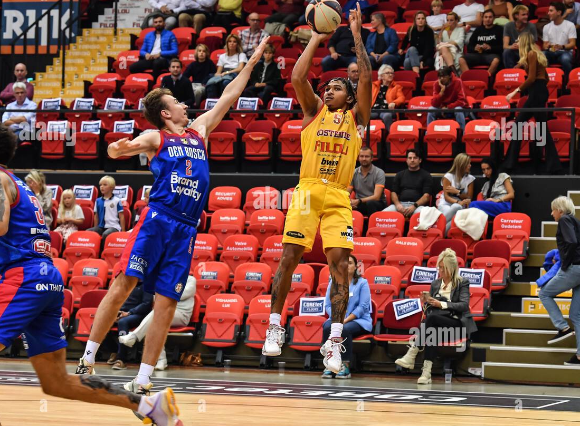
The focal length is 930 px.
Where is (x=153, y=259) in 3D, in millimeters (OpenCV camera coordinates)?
(-984, 337, 6687)

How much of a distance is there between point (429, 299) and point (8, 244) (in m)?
6.85

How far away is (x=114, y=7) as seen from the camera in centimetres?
2117

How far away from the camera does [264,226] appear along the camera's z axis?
14.0 metres

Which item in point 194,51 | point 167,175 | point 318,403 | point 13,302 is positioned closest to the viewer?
point 13,302

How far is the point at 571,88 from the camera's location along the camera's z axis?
51.1 feet

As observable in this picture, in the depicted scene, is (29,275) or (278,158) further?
(278,158)

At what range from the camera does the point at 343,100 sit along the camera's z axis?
8049 millimetres

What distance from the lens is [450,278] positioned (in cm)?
1169

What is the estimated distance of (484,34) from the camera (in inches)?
645

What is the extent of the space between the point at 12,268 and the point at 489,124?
33.2 feet

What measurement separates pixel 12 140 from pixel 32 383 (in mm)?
5202

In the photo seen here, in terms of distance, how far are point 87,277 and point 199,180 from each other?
7.19 meters

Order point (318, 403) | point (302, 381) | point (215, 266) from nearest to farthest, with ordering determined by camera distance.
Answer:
point (318, 403) < point (302, 381) < point (215, 266)

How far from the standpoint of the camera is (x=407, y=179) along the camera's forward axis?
13969mm

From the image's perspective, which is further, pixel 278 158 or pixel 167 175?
pixel 278 158

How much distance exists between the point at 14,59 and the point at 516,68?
1104 cm

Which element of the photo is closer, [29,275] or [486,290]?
[29,275]

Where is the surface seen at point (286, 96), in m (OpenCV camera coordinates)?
(-0.07, -2.12, 16.94)

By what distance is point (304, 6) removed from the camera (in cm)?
1890

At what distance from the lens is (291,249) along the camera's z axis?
7.98m

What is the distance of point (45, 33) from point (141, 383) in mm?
15909

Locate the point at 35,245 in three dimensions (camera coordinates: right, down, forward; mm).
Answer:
(-1591, 206, 5785)
